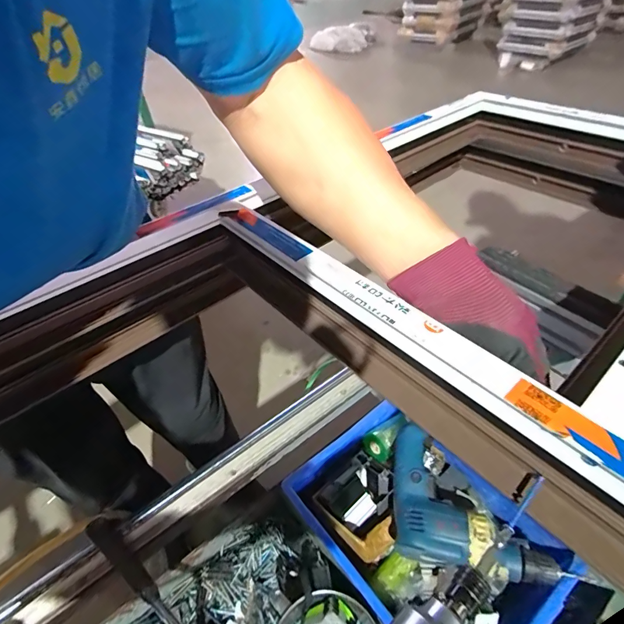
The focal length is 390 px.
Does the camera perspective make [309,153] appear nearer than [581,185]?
Yes

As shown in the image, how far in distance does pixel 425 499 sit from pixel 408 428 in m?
0.10

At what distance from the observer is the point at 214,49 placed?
27.3cm

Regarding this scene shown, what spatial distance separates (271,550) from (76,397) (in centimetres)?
40.1

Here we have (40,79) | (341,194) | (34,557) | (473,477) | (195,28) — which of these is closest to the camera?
(40,79)

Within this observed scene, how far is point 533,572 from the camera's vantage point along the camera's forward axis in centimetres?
49.6

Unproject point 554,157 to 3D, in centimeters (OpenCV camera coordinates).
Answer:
(44.2, -28.1, 70.7)

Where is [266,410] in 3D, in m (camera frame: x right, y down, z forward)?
(-0.160, 0.345, 1.355)

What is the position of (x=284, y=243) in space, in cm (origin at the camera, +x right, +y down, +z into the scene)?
(-2.9, -7.3, 41.2)

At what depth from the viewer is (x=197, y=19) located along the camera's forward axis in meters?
0.25

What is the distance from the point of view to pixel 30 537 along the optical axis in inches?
44.85

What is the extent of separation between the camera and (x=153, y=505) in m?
0.48

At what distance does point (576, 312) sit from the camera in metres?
0.51

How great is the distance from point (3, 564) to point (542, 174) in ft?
5.42

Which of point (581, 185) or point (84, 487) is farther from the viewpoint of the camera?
point (581, 185)

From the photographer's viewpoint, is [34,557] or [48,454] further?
[48,454]

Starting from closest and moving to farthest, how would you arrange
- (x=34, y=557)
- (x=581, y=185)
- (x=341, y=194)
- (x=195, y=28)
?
1. (x=195, y=28)
2. (x=341, y=194)
3. (x=34, y=557)
4. (x=581, y=185)

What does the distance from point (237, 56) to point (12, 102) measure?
15.1 cm

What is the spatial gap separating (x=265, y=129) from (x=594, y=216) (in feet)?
8.82

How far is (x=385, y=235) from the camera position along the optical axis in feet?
1.03

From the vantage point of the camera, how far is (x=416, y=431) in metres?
0.59

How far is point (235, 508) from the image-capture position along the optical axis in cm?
120.4

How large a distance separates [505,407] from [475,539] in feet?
1.10
